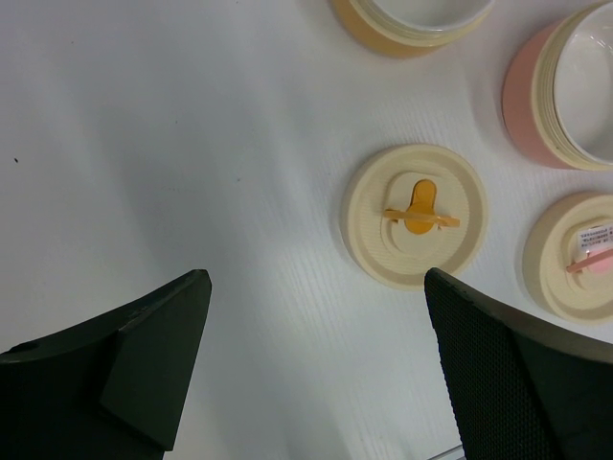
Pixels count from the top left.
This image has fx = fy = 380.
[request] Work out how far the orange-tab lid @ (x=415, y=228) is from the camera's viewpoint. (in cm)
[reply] 28.7 cm
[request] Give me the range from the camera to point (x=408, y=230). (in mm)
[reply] 288 mm
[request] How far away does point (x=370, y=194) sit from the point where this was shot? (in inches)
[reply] 11.2 in
